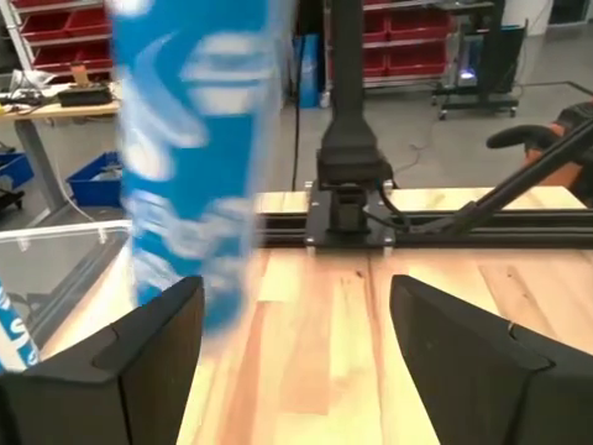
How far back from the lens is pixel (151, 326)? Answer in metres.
I'd say 0.071 metres.
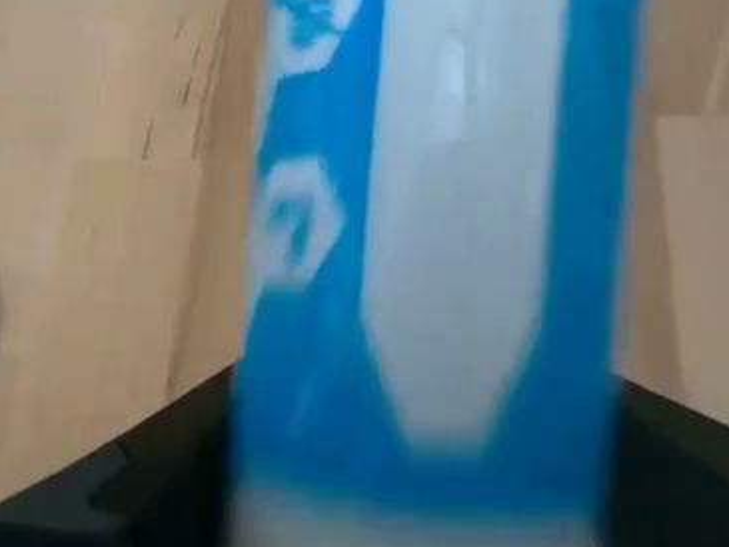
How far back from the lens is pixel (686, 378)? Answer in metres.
I'd say 0.171 metres.
